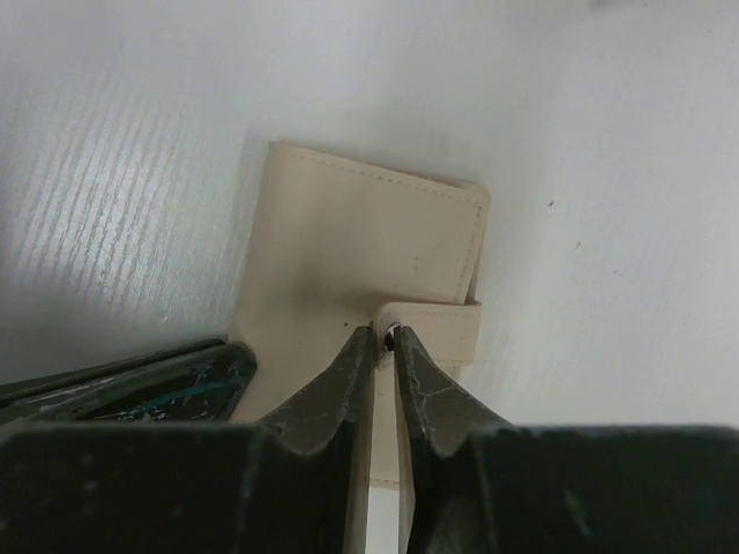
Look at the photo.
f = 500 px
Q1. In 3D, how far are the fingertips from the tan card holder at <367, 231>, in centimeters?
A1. About 3.4 centimeters

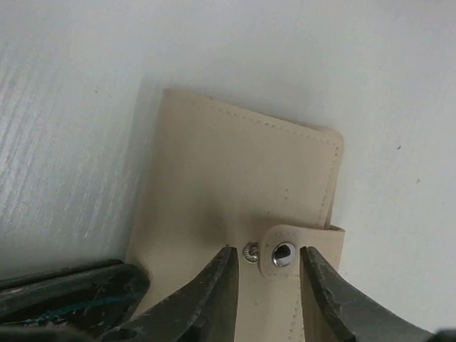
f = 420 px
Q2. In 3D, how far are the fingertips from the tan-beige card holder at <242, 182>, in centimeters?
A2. About 2.9 centimeters

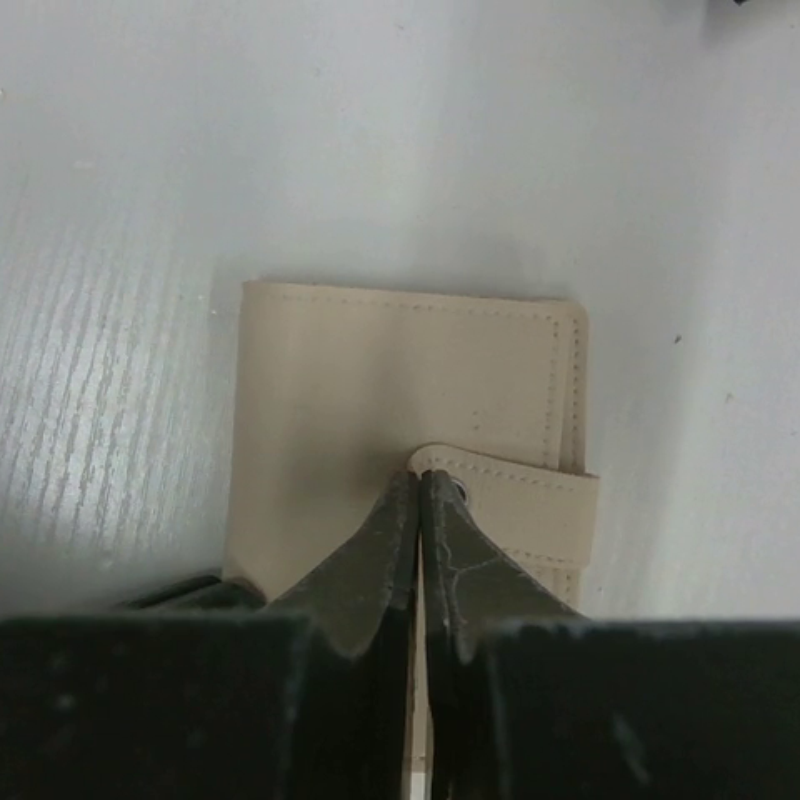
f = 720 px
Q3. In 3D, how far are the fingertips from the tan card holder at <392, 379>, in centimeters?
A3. About 2.6 centimeters

